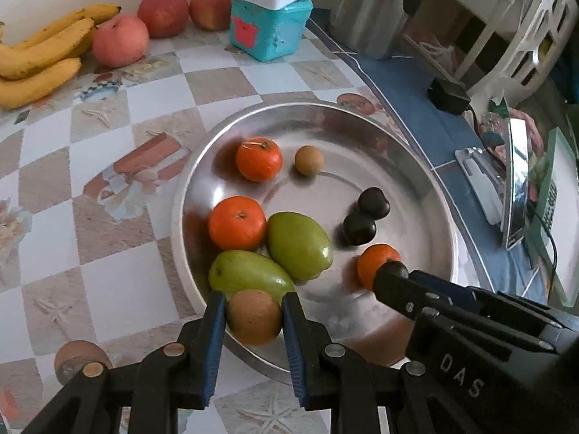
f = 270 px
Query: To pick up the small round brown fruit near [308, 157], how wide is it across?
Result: 24 mm
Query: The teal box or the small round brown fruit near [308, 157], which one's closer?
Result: the small round brown fruit
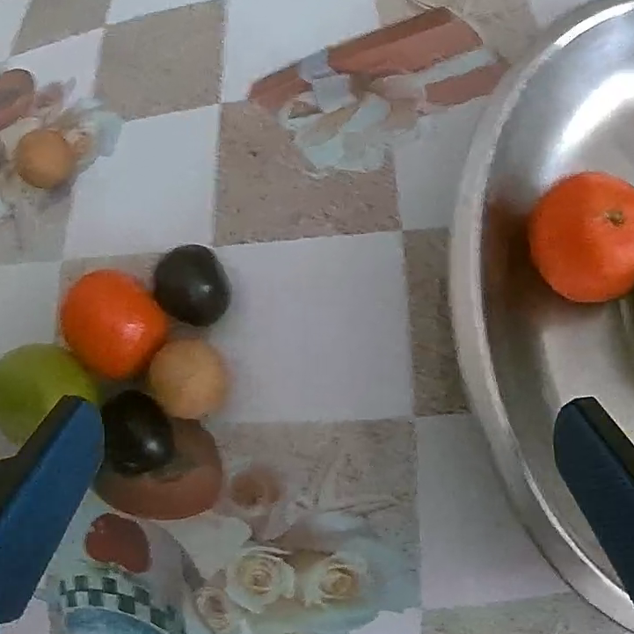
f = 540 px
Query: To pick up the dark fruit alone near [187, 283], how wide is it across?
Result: 23 mm
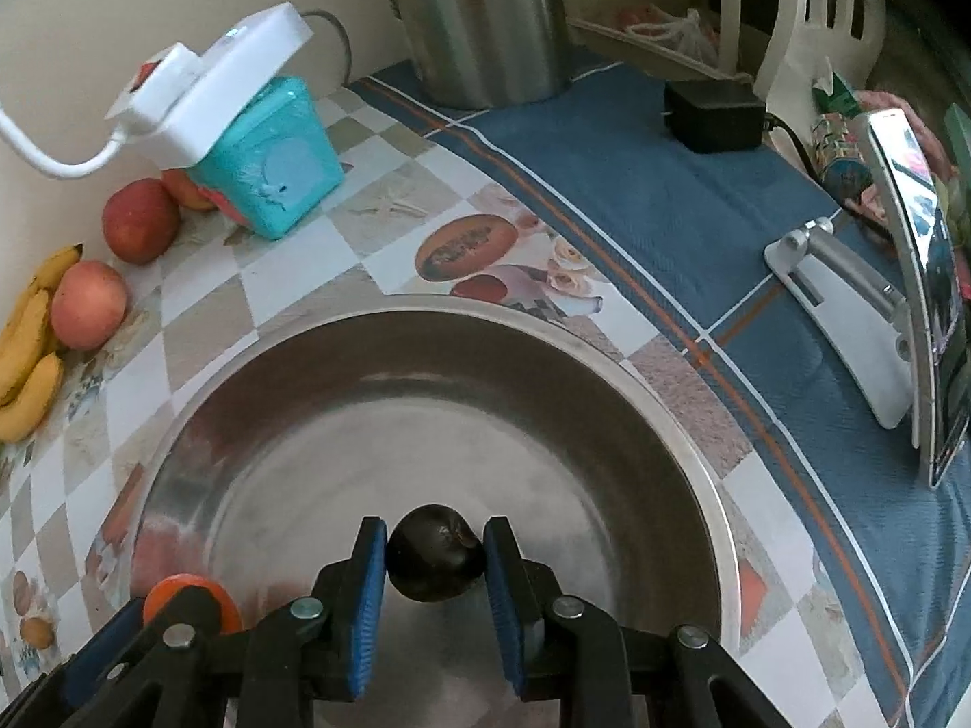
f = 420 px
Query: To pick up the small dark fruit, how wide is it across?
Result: 27 mm
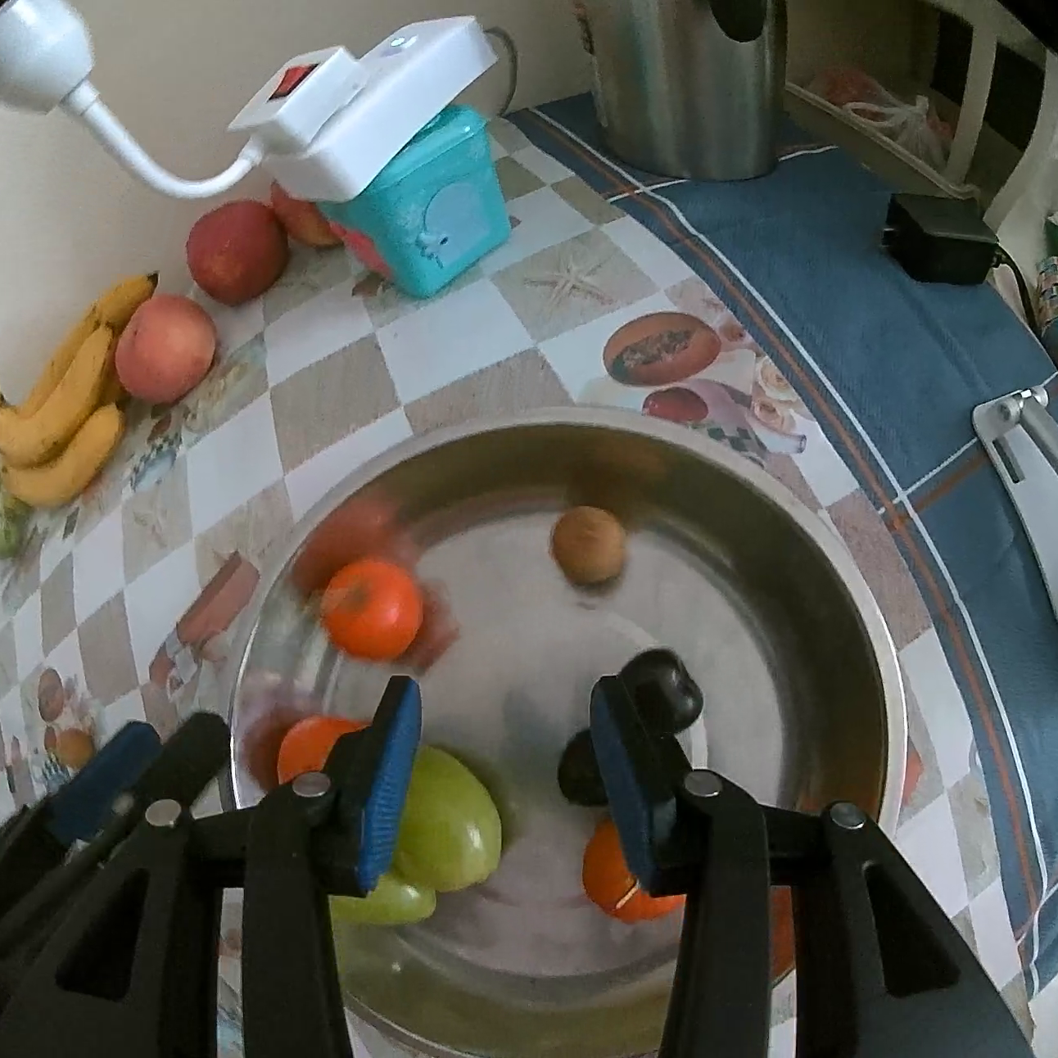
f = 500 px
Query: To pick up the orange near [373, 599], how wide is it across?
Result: 34 mm
